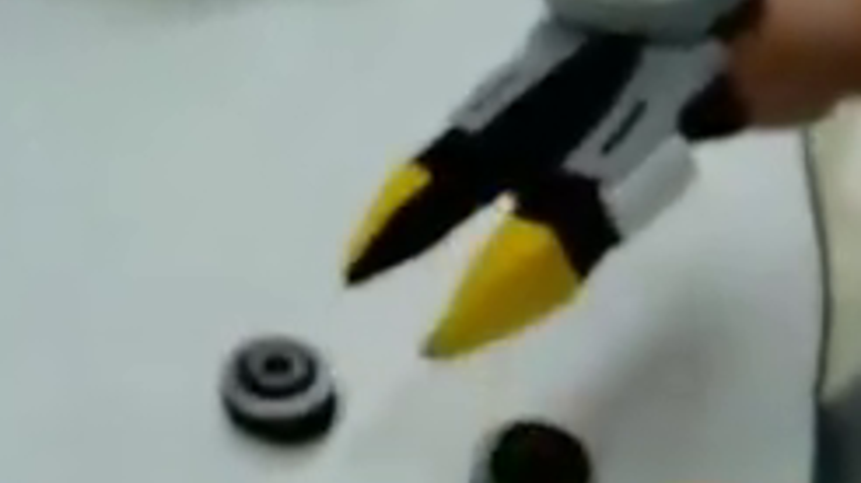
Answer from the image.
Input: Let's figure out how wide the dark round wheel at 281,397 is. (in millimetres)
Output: about 40 millimetres
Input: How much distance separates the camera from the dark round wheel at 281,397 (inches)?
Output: about 9.9 inches
